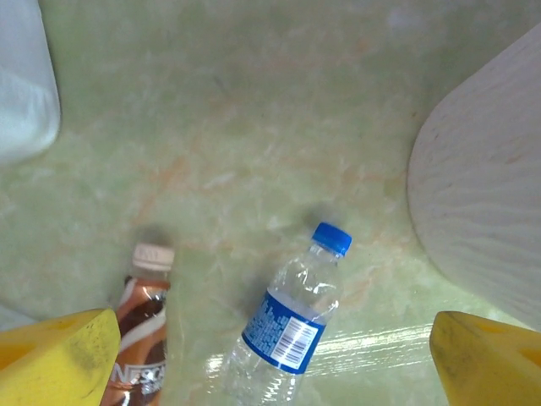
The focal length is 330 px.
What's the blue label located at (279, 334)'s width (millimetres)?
52 mm
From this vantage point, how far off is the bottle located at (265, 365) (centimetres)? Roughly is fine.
25 cm
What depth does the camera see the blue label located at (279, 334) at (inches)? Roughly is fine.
10 in
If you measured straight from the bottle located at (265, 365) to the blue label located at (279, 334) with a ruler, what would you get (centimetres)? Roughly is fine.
3 cm
